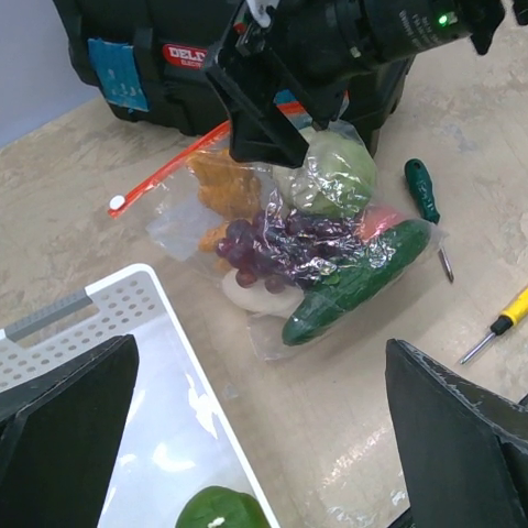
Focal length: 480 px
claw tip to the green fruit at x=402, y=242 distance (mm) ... 301
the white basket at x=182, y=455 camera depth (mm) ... 437
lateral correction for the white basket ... left
